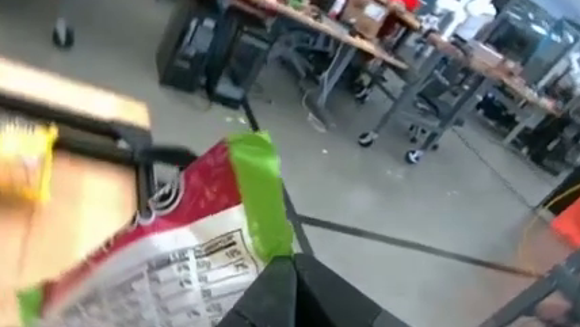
Say whether the point at (542, 147) is located less than 10m from the camera that shot this. Return JSON. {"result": true}
How far back is the point at (442, 182) relative to the point at (377, 278), as seen by the camera in metres? Return JSON. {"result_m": 1.75}
Is the point at (416, 171) further away from the camera than the point at (546, 205)? Return JSON. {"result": false}
Depth reading at the point at (527, 143) in metres? Return JSON. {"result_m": 5.81}
